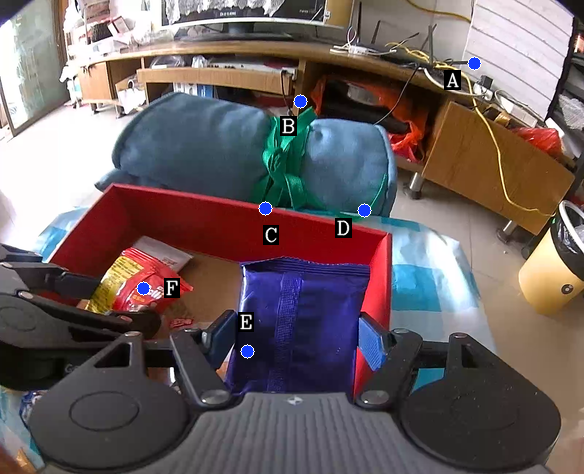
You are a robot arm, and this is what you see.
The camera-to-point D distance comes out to 12 inches.
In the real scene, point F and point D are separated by 9 inches, point to point.
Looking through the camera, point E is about 5 inches away.
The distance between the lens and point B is 27 inches.
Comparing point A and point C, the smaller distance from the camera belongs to point C.
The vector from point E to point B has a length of 30 inches.
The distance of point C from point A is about 38 inches.
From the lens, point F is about 7 inches away.
